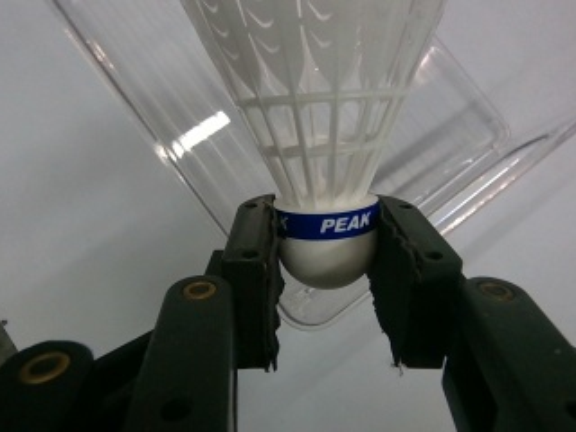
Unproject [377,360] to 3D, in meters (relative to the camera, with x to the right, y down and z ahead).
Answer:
(0.044, 0.071, 0.191)

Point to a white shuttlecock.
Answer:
(330, 135)

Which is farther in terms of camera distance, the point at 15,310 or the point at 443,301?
the point at 15,310

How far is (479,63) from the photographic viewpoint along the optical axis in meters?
0.215

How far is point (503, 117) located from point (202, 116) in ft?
0.531

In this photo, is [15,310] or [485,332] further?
[15,310]

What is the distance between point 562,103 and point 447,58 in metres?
0.070

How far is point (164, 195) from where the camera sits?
0.193 metres

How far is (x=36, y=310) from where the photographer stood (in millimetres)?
182

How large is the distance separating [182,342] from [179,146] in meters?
0.153

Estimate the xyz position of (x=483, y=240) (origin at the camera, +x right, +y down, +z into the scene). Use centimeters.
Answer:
(10.2, 1.3, 20.3)

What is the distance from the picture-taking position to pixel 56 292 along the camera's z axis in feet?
0.602

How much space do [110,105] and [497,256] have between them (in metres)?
0.213

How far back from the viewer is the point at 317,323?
7.48 inches

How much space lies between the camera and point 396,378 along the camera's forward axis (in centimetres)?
19.1

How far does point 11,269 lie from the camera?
183mm

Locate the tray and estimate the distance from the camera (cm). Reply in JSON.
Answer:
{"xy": [526, 135], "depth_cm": 21.2}

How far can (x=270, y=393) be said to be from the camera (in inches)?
7.28

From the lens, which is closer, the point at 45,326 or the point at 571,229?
the point at 45,326
